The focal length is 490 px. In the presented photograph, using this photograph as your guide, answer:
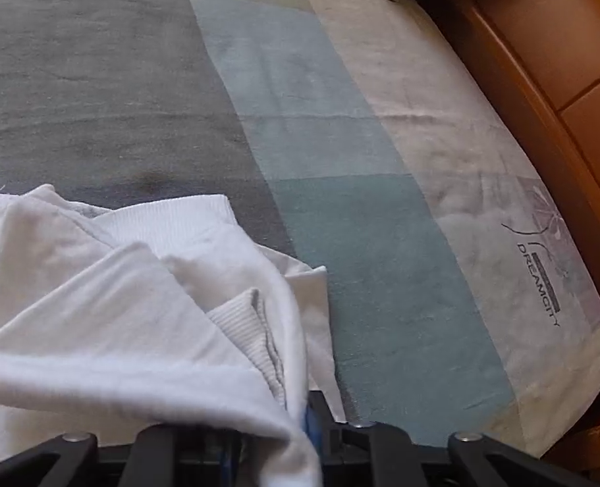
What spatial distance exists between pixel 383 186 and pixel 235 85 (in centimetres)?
15.6

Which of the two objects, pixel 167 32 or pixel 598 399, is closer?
pixel 167 32

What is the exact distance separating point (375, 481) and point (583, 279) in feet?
2.15

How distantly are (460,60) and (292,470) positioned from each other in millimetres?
778

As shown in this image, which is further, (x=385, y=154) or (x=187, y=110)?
(x=385, y=154)

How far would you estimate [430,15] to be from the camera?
30.82 inches

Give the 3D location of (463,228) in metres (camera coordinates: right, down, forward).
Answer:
(0.164, -0.017, 0.474)

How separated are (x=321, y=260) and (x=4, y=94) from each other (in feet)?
0.82

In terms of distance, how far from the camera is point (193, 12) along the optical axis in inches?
16.53

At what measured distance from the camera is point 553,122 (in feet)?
2.15

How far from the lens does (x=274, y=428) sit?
0.340 feet

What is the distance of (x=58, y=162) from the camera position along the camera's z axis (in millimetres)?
274

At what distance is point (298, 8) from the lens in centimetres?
52.6

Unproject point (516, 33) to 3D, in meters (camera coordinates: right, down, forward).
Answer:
(0.350, -0.346, 0.692)

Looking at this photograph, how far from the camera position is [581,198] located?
0.63 metres

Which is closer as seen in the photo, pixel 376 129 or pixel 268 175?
pixel 268 175

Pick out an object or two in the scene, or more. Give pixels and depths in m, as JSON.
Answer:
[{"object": "patterned bed cover", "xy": [49, 40], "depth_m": 0.315}, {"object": "white garment", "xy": [95, 316], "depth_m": 0.116}]

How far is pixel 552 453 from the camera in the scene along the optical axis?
20.82 inches
